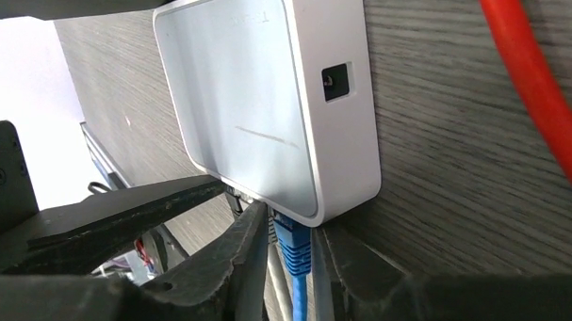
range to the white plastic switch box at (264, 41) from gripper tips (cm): 6.7
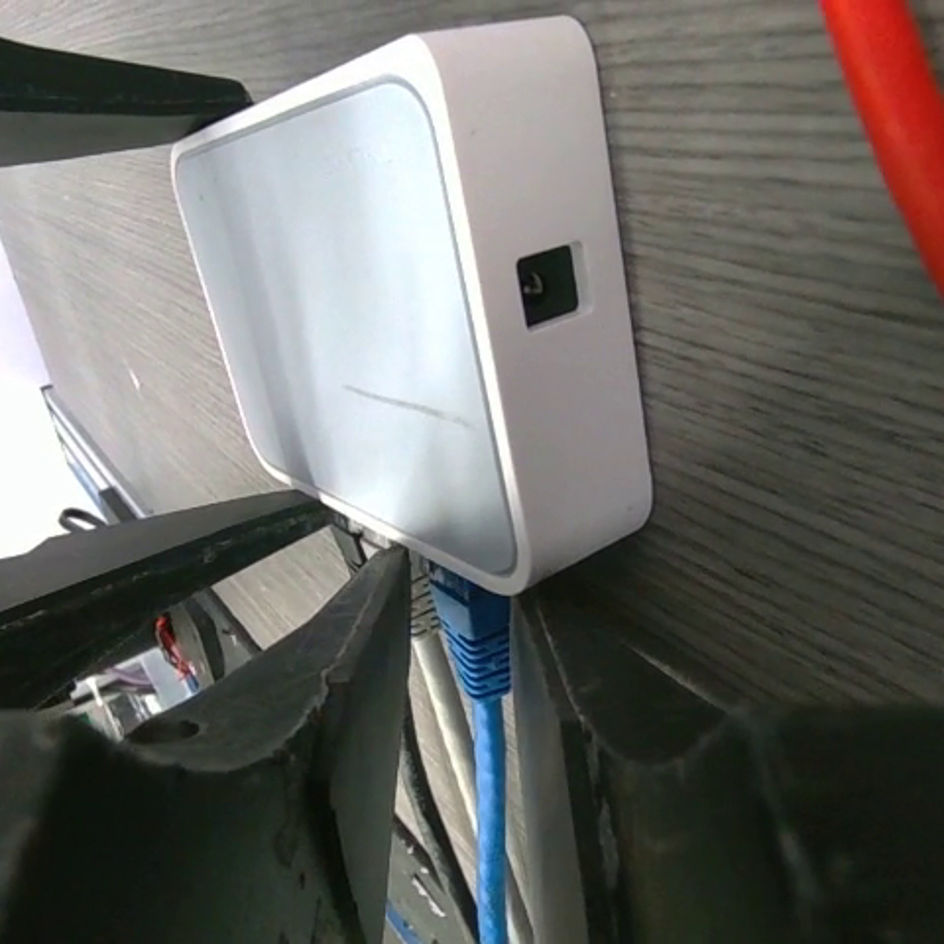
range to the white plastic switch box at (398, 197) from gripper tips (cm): 7.0
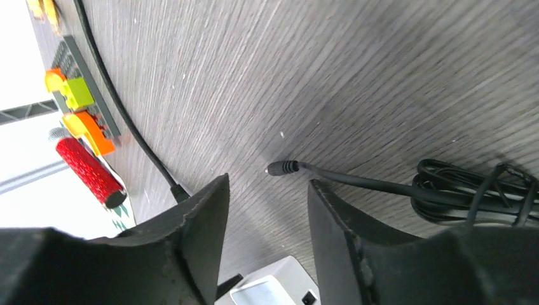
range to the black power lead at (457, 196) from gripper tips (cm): 8.7
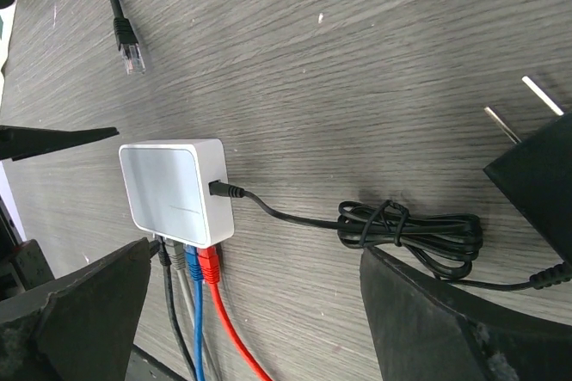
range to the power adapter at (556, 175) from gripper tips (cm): 10.2
